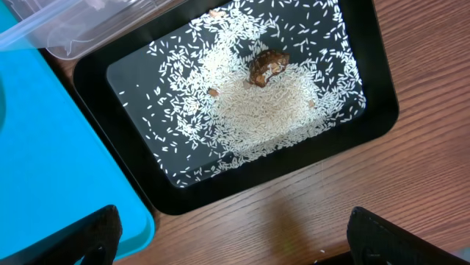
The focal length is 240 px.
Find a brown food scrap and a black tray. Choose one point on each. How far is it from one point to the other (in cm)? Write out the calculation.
Brown food scrap: at (272, 59), depth ≈ 22.9 cm
Black tray: at (173, 199), depth ≈ 28.7 cm
Gap in the image plane ≈ 18.6 cm
Depth gap = 28.7 - 22.9 = 5.8 cm
Distance = √(gap in the image plane² + depth gap²) = √(18.6² + 5.8²) = 19.5 cm
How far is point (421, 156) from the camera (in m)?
0.286
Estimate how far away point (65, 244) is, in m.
0.066
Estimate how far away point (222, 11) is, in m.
0.234
